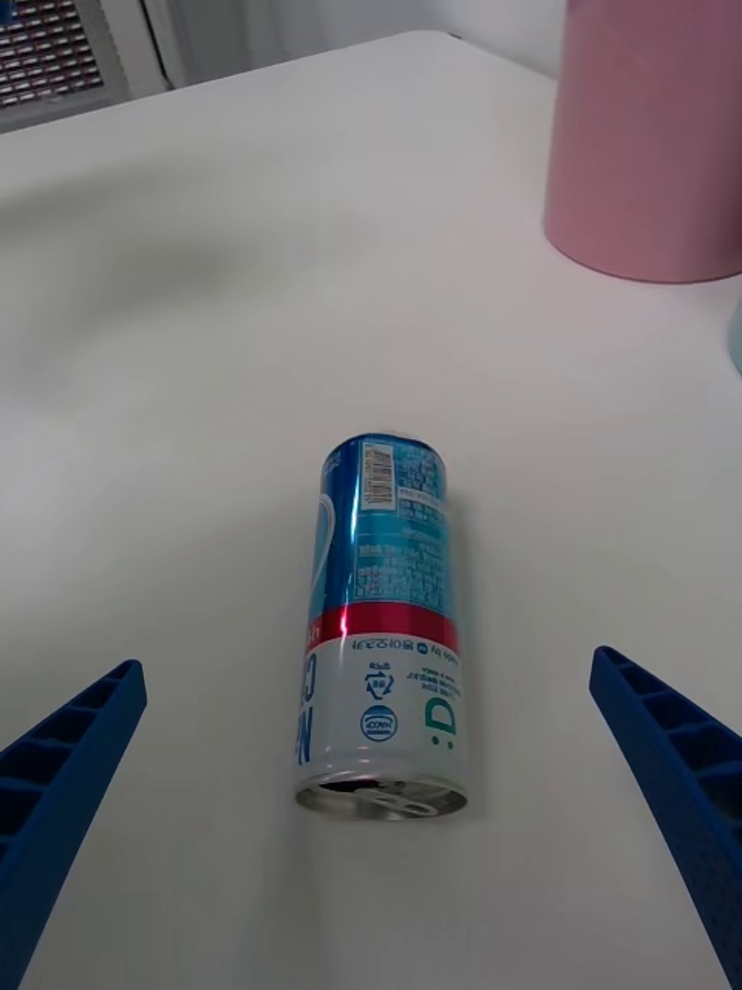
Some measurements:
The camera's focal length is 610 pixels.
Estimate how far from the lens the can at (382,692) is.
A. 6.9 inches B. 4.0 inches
A
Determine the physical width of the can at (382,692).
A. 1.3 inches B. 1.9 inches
B
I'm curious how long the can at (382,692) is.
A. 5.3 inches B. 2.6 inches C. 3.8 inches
A
